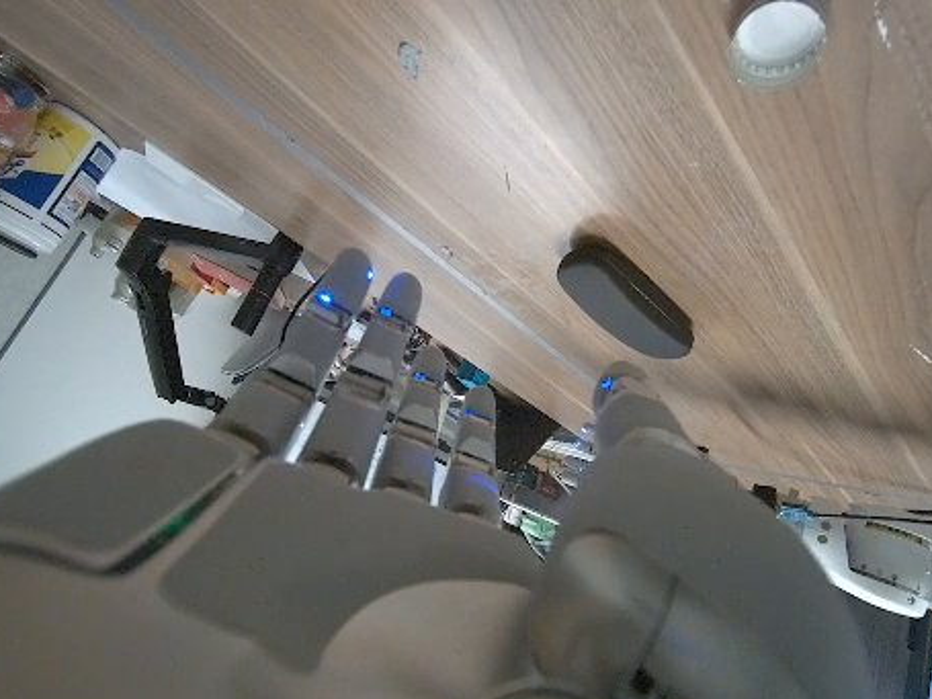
Can I get the width of the case at pixel (x=623, y=302), in cm?
Answer:
6.1 centimeters
Between the cap at pixel (x=779, y=33) and the case at pixel (x=623, y=302), what's closest to the camera?
Answer:
The cap
Tell me the distance between the cap at pixel (x=779, y=33) and the case at pixel (x=623, y=302). Report lengths in cm.
Answer:
21.9 centimeters
